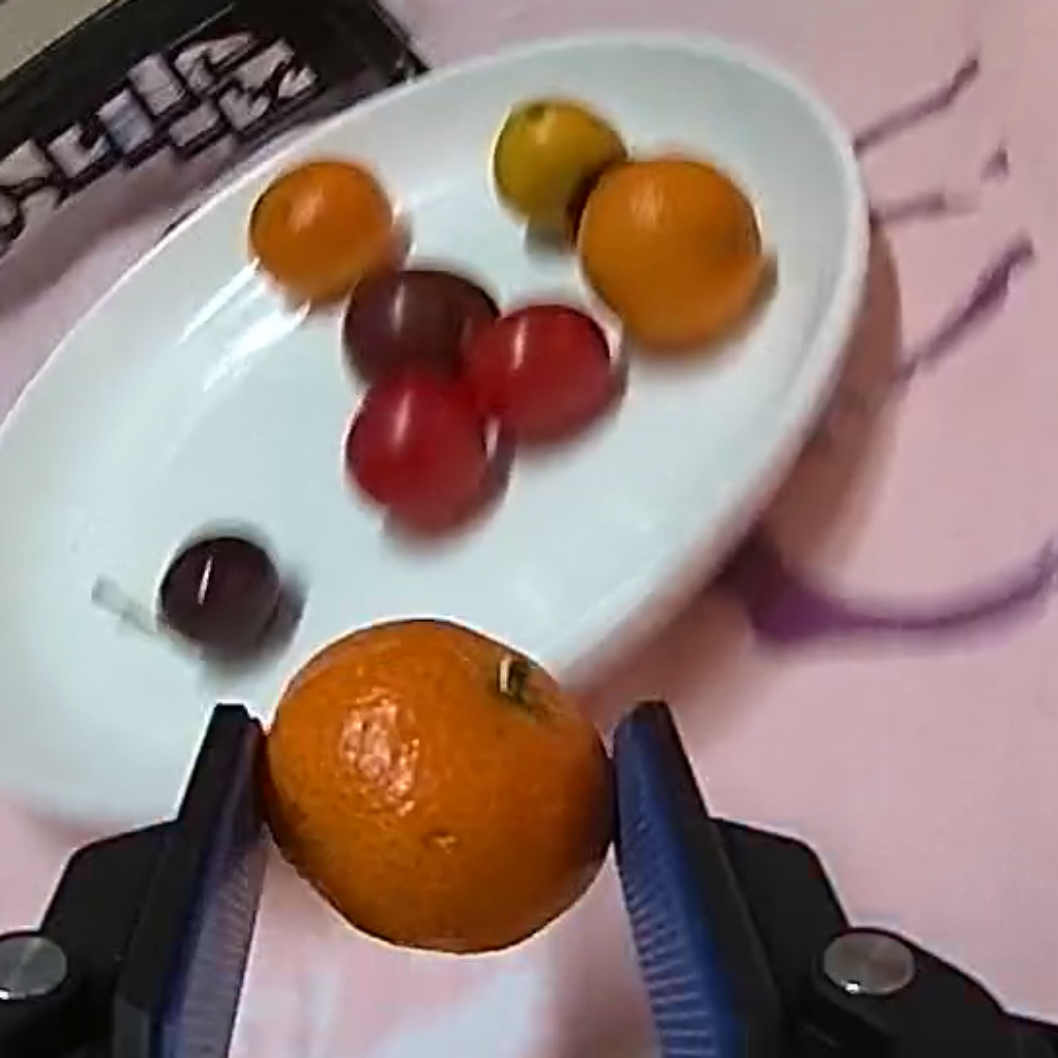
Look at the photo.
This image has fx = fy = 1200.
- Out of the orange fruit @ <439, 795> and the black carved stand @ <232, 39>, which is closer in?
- The orange fruit, it seems.
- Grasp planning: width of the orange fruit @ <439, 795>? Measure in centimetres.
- Looks like 3.5 cm.
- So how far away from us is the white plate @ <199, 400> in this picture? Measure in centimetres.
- 36.2 cm.
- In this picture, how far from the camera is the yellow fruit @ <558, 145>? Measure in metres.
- It's about 0.299 m away.
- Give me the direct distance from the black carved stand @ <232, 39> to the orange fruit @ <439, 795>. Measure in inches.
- About 16.7 in apart.
